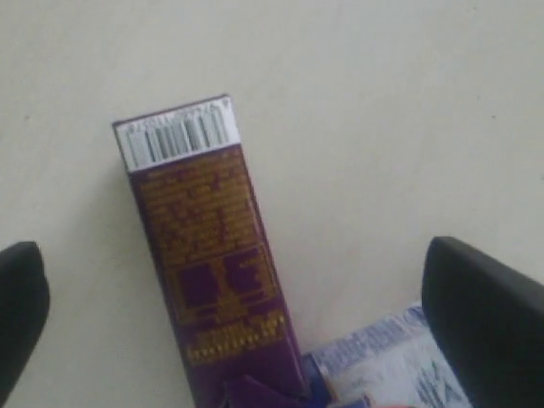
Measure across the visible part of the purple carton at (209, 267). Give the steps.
Real size ≈ 3.0 cm
Edges: (159, 281), (269, 251)
Apparent size = √((269 - 159)² + (281 - 251)²) = 114 px
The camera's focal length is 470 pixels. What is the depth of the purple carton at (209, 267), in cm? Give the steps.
Depth = focal length · real size / apparent size = 470 · 3.0 / 114 = 12.4 cm
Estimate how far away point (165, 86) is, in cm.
16.9
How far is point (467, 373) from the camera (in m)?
0.100
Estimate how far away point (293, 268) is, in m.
0.175
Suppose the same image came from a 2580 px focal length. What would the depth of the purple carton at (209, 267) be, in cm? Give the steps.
Depth = focal length · real size / apparent size = 2580 · 3.0 / 114 = 67.9 cm
